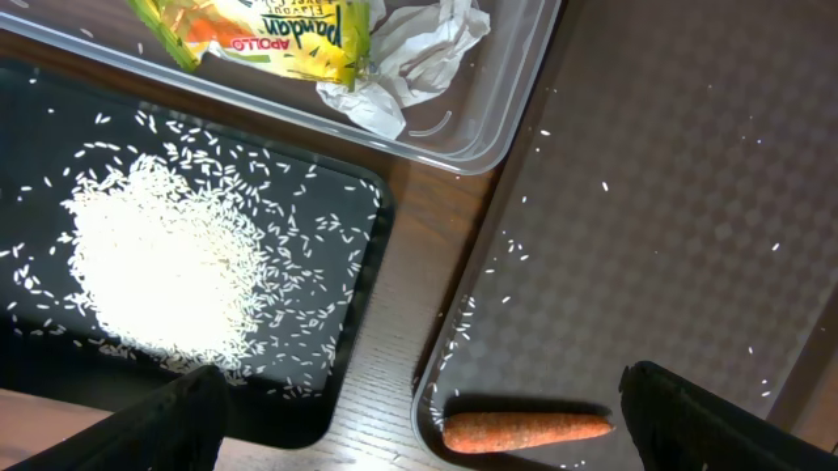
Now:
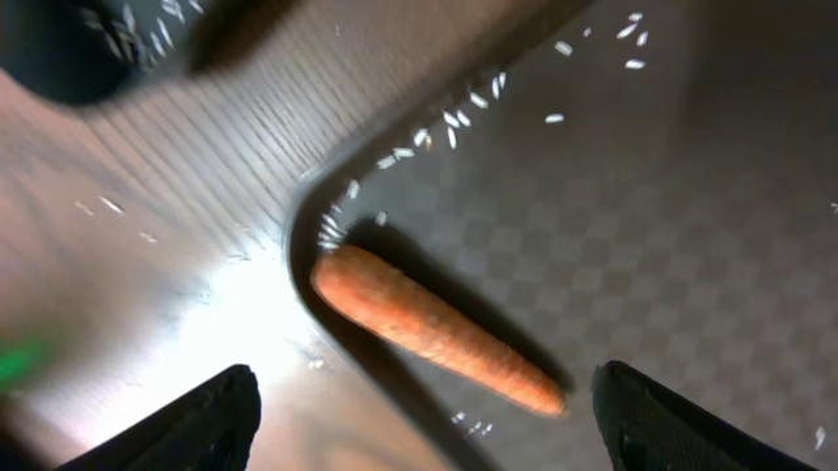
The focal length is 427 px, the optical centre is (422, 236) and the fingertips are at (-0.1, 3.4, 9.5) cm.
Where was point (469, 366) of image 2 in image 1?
[547, 438]
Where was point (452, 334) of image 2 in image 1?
[528, 428]
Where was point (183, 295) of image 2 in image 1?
out of view
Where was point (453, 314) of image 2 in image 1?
[521, 416]
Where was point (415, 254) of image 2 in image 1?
[483, 397]
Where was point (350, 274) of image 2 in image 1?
[461, 432]
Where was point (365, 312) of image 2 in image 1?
[481, 445]
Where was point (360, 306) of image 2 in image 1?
[477, 444]
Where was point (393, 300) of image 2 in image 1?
[489, 430]
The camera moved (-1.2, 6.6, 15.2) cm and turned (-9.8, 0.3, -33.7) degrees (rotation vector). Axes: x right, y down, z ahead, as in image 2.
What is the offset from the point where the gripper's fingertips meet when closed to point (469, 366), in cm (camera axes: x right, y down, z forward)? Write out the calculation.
Same point in image 1: (547, 438)
Lens distortion: small
With the camera's turn undone = (547, 438) rotated by (9.8, -0.3, 33.7) degrees = (432, 389)
Shift in x = 432 - 469 = -37 px
Pixels from centre = 432 - 422 = 10 px
Depth = (focal length * move right - pixels from centre * move ahead) / shift = (427 * (-1.2) - 10 * 15.2) / (-37) = (-512.4 - 152) / (-37) = -664.4 / (-37) = 18.0 cm
Right of the camera = (x - centre x) * depth / focal length = (469 - 422) * 18.0 / 427 = 2.0 cm
Down from the camera = (y - centre y) * depth / focal length = (366 - 236) * 18.0 / 427 = 5.5 cm
Offset = (right, down, depth) - fingertips = (2.0, 5.5, 18.0) - (-0.1, 3.4, 9.5) = (2.1, 2.1, 8.5) cm
Between the fingers? no
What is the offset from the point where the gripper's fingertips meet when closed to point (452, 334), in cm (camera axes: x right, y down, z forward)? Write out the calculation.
Same point in image 1: (528, 428)
Lens distortion: small, but there's too little parallax to triangulate reliably
Depth ~ 17.8 cm
Right of the camera = (x - centre x) * depth / focal length = (452 - 422) * 17.8 / 427 = 1.3 cm
Down from the camera = (y - centre y) * depth / focal length = (334 - 236) * 17.8 / 427 = 4.1 cm
Offset = (right, down, depth) - fingertips = (1.3, 4.1, 17.8) - (-0.1, 3.4, 9.5) = (1.4, 0.7, 8.3) cm
Between the fingers? no
